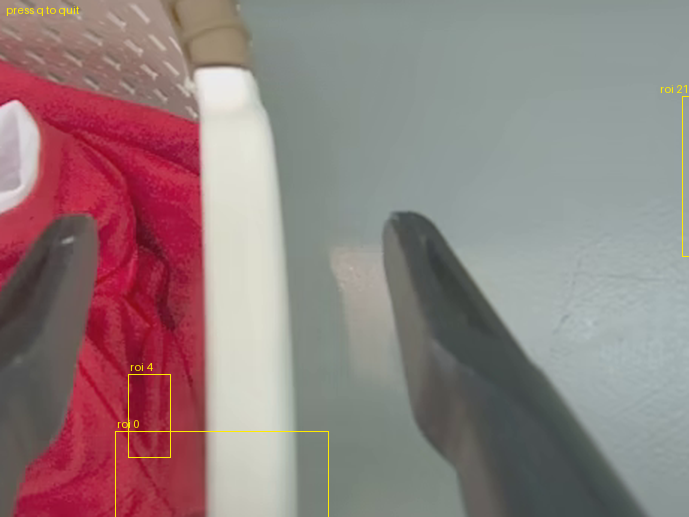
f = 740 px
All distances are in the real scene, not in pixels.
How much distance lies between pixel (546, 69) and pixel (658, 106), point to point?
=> Approximately 3.7 centimeters.
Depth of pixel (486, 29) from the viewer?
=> Approximately 24.8 centimeters.
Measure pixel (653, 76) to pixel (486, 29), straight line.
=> Approximately 5.6 centimeters.
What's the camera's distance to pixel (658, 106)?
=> Approximately 24.4 centimeters.
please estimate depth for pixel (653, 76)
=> Approximately 24.7 centimeters.
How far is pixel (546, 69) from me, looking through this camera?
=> Approximately 24.6 centimeters.
